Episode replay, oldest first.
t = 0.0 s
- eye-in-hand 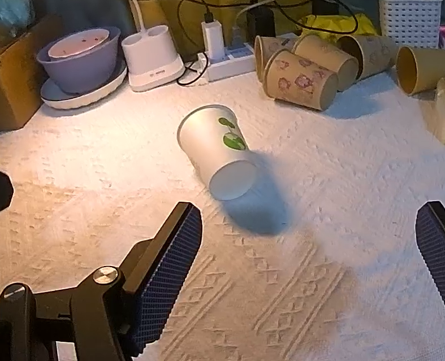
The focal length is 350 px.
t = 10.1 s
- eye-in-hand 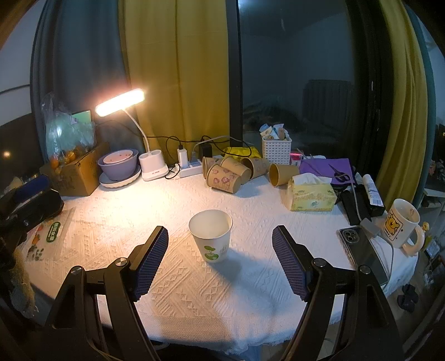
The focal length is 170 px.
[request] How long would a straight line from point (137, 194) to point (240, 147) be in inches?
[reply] ~17.0 inches
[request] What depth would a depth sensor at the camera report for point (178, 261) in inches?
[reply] ~11.5 inches
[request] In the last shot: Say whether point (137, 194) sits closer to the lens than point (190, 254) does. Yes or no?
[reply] no
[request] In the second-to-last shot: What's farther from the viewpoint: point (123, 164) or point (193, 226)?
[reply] point (123, 164)
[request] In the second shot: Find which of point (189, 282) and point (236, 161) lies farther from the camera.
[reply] point (236, 161)
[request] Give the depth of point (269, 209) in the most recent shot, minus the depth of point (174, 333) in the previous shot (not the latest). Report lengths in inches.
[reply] 6.1 inches
